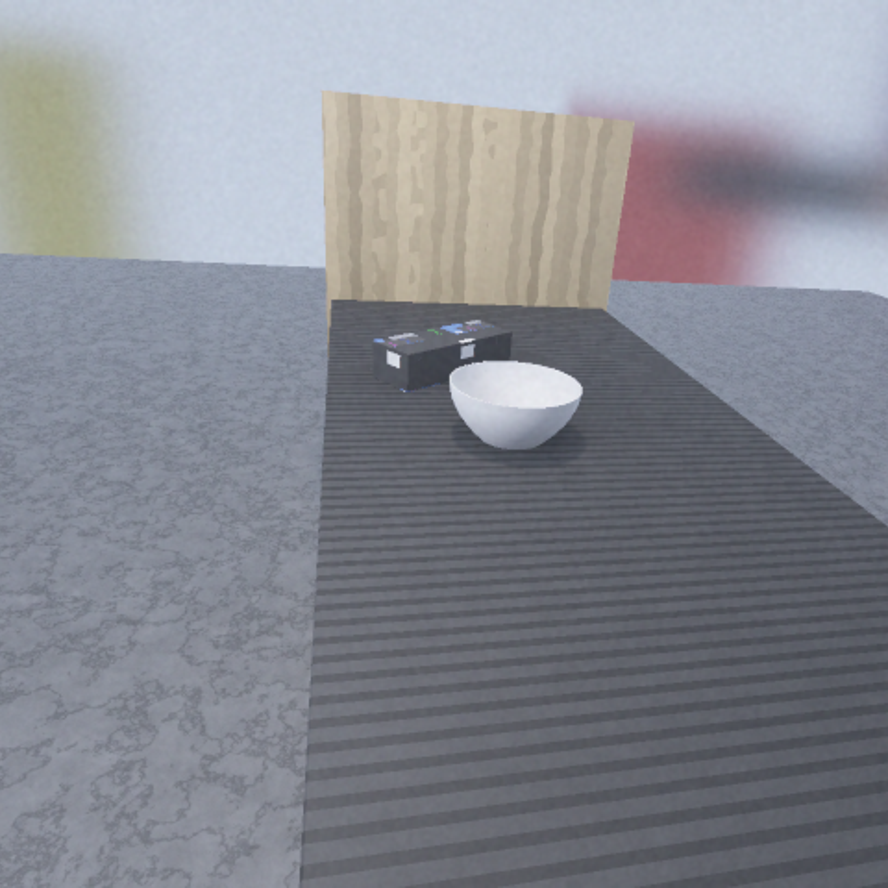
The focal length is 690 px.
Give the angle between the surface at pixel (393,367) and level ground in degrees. 90
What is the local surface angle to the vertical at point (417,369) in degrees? 0
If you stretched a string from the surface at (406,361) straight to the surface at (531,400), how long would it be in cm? 20.1
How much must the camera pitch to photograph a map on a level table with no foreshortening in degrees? 65
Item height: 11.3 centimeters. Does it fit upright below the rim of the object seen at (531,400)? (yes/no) No
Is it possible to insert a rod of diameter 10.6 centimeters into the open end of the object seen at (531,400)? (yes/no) Yes
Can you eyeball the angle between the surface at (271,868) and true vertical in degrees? 90
